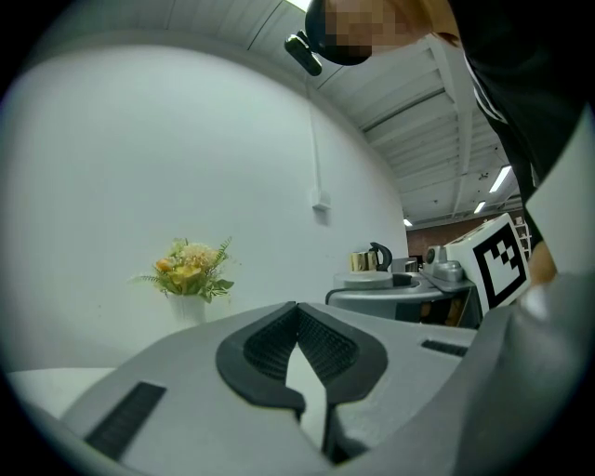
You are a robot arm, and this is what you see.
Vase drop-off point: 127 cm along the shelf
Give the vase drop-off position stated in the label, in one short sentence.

The vase drop-off point is 127 cm along the shelf.

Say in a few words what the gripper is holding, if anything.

Nothing, it's empty.

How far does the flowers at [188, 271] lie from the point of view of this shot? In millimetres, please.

190

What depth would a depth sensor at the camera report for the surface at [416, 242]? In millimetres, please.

4125

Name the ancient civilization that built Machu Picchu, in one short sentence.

Machu Picchu was built by the Inca civilization.

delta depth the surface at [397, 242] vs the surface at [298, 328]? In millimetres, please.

1255

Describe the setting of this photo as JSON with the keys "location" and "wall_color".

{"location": "indoors", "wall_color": "white"}

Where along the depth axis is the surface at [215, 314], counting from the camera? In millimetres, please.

341

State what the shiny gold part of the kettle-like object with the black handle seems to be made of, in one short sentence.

It seems to be made of polished metal.

